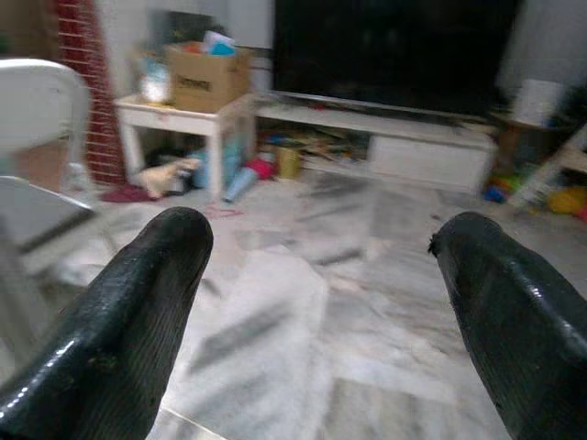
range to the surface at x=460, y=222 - 9.9cm.
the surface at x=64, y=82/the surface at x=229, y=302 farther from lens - The surface at x=229, y=302.
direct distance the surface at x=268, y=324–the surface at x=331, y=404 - 28.9cm.
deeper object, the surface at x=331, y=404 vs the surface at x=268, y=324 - The surface at x=268, y=324.
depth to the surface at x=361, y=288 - 125.0cm.
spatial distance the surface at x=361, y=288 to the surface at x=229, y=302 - 43.4cm.
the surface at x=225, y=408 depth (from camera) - 88.0cm.
